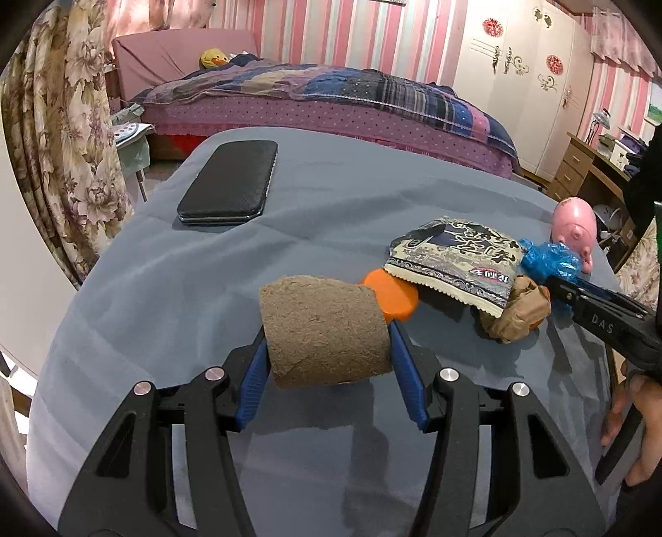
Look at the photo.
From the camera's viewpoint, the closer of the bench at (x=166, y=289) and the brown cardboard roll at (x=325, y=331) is the brown cardboard roll.
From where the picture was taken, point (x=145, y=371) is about 108 mm away.
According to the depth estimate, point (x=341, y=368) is 102 mm from the camera.
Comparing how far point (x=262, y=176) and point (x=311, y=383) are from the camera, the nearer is point (x=311, y=383).
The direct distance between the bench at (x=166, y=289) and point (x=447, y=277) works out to 182 mm.
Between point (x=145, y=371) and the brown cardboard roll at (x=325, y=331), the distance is 109 mm.
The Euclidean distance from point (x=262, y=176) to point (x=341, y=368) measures 199 mm.
